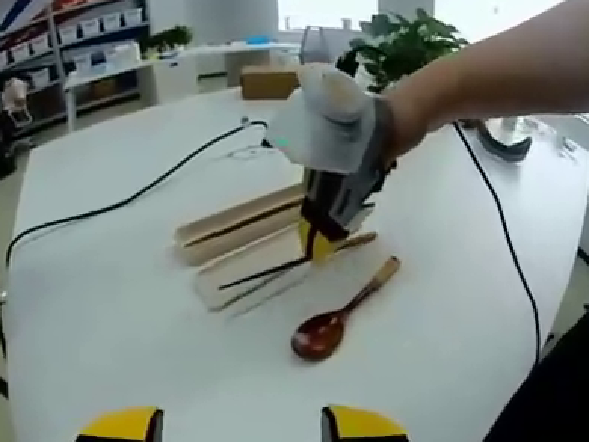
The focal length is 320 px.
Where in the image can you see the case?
(236, 217)

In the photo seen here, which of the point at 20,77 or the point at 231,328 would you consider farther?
the point at 20,77

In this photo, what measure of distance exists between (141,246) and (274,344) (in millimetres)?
230

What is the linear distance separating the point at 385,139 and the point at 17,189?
11.045ft

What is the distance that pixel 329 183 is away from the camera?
0.970ft

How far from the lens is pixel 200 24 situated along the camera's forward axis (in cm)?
419.0

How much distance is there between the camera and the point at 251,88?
0.971 metres

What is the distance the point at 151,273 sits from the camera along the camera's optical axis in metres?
0.350

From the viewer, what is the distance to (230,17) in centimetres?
420.3

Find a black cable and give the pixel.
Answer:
[512, 251]

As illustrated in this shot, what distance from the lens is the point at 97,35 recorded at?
3.714 meters

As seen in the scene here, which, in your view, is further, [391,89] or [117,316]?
[117,316]

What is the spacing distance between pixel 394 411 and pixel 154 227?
1.253 feet

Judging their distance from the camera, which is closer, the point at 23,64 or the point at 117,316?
the point at 117,316

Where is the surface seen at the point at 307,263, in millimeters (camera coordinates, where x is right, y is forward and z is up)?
(15, 375, -49)

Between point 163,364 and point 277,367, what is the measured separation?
0.106 m

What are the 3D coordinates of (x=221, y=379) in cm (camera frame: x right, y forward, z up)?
(-6.2, 24.9, -13.8)

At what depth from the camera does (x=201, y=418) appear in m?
0.216

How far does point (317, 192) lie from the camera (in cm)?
31.0
